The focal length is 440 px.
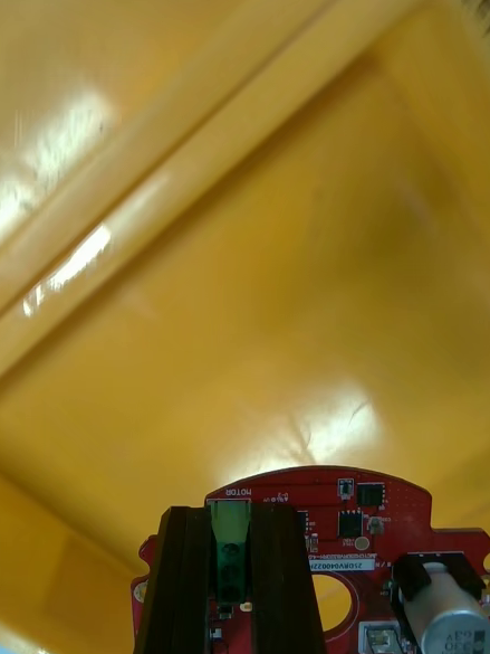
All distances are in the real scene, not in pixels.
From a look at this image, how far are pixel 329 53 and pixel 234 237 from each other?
87 millimetres

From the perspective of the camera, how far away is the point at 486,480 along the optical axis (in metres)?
0.278

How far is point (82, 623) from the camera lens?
0.845ft

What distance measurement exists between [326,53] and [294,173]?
0.162 feet

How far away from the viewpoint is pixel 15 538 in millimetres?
256

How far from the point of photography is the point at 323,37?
173 mm

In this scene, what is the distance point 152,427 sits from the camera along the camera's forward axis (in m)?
0.253

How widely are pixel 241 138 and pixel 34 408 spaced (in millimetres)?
183

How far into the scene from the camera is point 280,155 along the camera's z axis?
19.5 cm

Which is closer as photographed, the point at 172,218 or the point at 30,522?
the point at 172,218

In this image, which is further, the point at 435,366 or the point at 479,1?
the point at 435,366

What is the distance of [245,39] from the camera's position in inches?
6.94

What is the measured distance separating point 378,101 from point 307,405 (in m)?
0.157

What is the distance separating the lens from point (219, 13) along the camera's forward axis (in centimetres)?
17.2

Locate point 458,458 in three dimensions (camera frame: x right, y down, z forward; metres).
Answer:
(0.130, 0.080, 0.270)

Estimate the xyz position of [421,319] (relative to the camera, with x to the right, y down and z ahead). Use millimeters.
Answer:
(92, -4, 231)

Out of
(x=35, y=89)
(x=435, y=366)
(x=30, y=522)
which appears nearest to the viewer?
(x=35, y=89)
